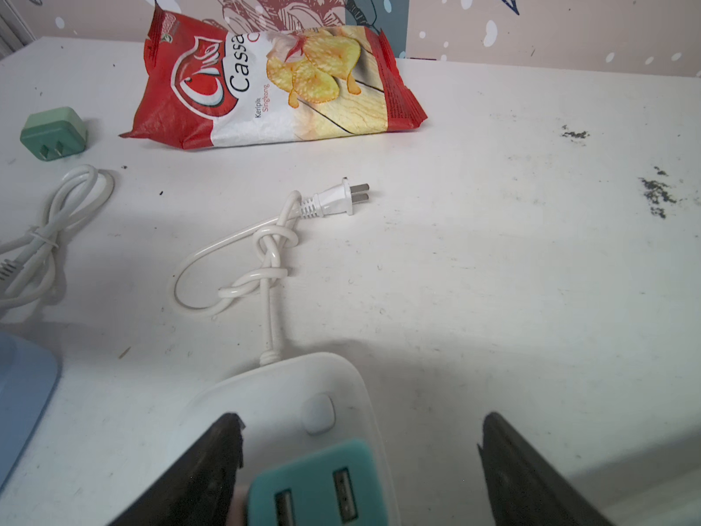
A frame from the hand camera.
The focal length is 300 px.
(1) Would an on-camera flash light the white power strip at (288,396) less strongly than the teal plug at (320,482)?
Solution: Yes
(2) For which would a laser rangefinder at the camera measure a longer light flight time: the white power strip at (288,396) or the teal plug at (320,482)?
Solution: The white power strip
